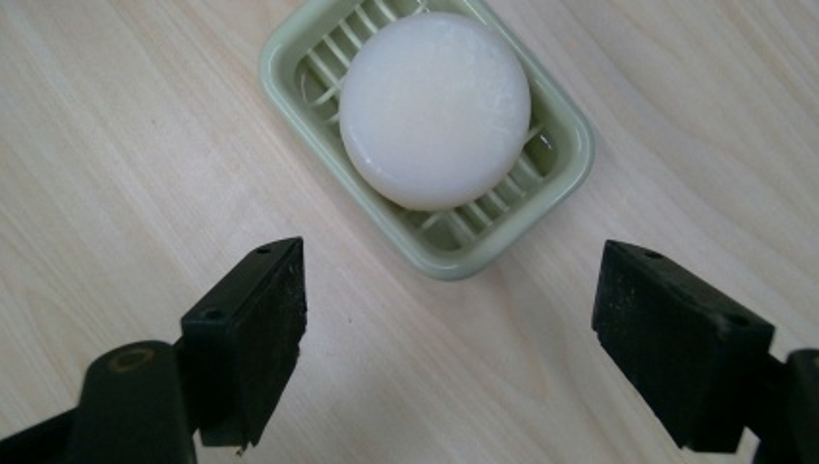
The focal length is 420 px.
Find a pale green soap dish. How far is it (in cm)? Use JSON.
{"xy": [451, 240], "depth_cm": 17.3}
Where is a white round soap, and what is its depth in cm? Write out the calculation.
Location: (435, 105)
Endpoints: (340, 112), (528, 112)
Size in pixels = 528 − 340 = 188 px
Physical size ≈ 6.2 cm
Distance = focal length × physical size / size in pixels = 420 × 6.2 / 188 = 13.9 cm
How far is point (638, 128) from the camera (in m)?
0.181
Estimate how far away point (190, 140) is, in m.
0.197
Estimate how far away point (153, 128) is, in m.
0.198
